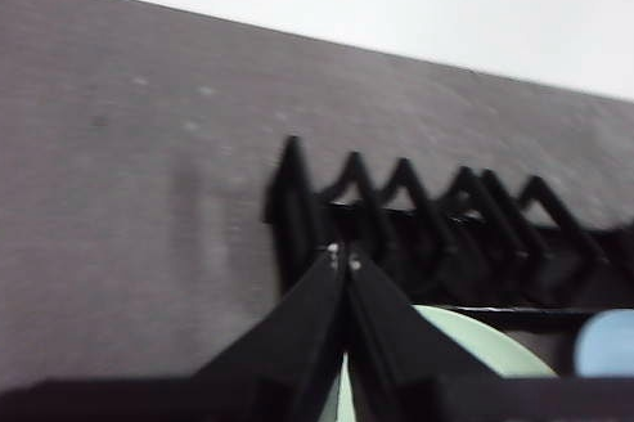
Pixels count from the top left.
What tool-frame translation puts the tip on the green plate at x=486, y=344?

Right: 9.9 centimetres, down: 20.4 centimetres, forward: 23.3 centimetres

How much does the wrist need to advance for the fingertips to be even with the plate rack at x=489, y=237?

33.2 centimetres

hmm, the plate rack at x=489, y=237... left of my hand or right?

Right

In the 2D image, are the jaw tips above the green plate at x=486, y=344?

Yes

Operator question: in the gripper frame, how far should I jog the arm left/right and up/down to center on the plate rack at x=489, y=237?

Right: 12.2 centimetres, down: 17.3 centimetres

